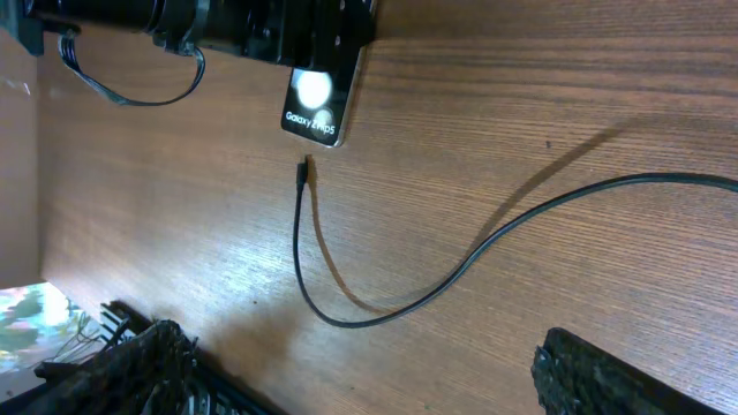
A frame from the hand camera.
### The phone is the target. How far do I shift sideways and vertically to align? Report lengths in cm. Reply in plain English.
Lining the jaws up with the phone requires a translation of 4.0 centimeters to the left and 2.9 centimeters up.

### Along the approach direction, how far is the phone past the fingertips? Report lengths in cm. Reply in plain English.
The axial distance from the jaws to the phone is 25.9 centimeters.

